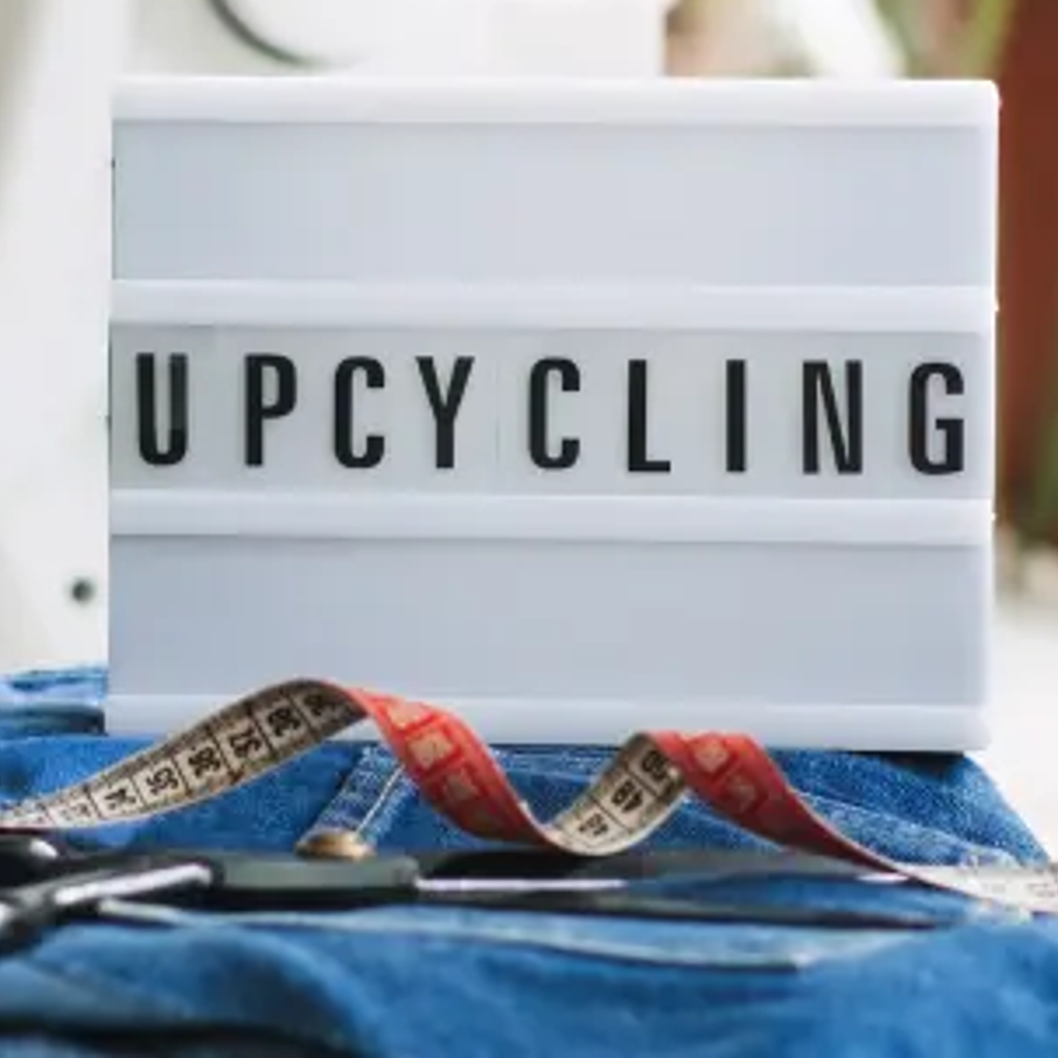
the white lightbox sign width, estimated (m) ... 0.21
distance between the white lightbox sign seen at <560, 406> and the terracotta flower pot seen at <1049, 186> (m) ... 0.74
less depth (the scissors vs the terracotta flower pot seen at <1049, 186>) ... scissors
